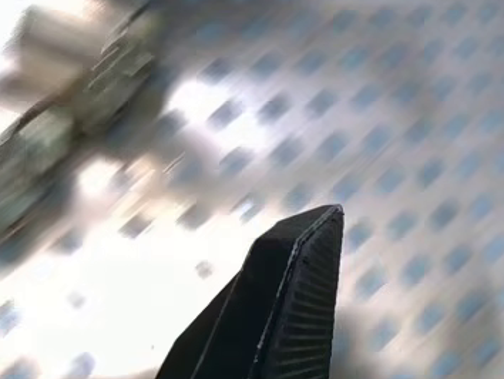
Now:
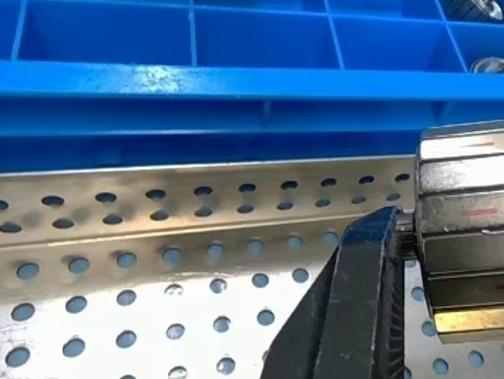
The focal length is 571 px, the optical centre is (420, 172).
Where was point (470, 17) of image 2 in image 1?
out of view
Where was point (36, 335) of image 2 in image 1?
out of view
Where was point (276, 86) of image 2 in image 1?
out of view
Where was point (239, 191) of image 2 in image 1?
out of view
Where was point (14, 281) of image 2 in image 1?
out of view
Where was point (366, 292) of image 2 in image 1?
on the gripper
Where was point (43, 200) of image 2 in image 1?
out of view
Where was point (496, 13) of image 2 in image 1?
out of view
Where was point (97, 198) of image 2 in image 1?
out of view
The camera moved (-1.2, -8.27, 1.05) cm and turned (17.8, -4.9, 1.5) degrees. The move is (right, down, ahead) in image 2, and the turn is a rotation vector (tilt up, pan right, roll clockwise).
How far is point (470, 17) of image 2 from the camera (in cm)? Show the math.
Same point in image 1: out of view, so can't triangulate
Depth by eye ≈ 30.4 cm
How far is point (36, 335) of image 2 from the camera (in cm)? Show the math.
Same point in image 1: out of view, so can't triangulate
Depth by eye ≈ 17.6 cm
